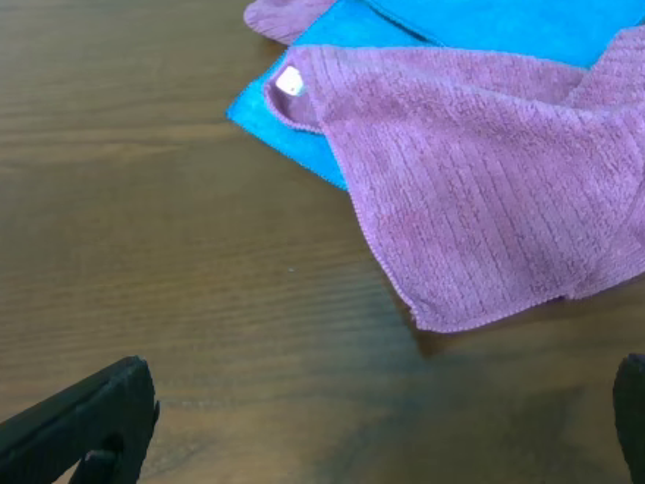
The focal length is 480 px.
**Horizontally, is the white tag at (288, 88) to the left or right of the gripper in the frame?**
Left

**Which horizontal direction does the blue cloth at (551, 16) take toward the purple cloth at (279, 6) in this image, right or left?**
Left

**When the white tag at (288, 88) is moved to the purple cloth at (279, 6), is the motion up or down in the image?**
Up

